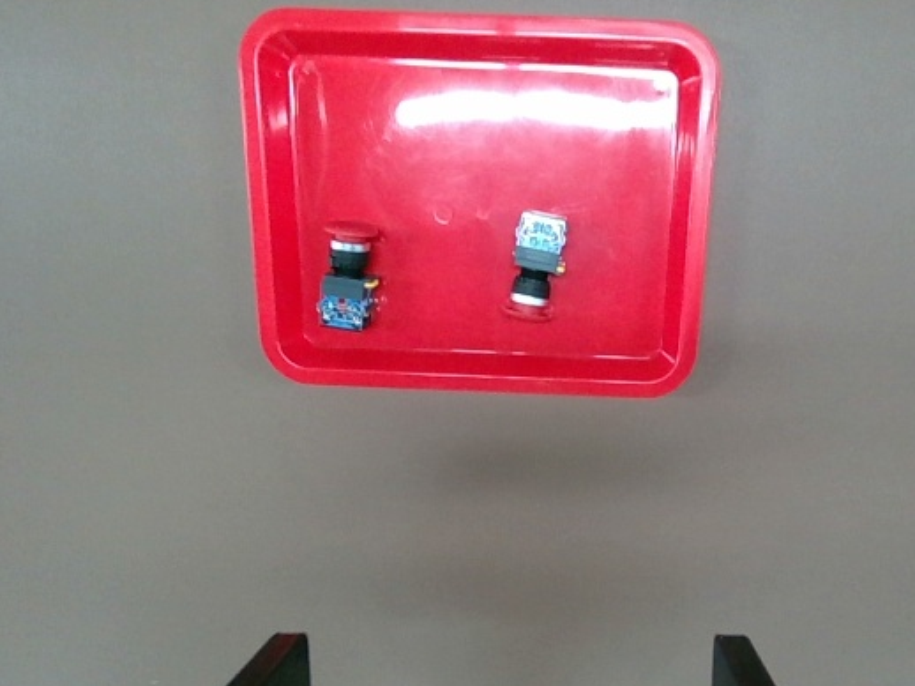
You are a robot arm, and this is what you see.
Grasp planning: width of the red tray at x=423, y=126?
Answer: 32.9 cm
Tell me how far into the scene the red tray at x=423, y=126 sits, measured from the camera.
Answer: 50.4 cm
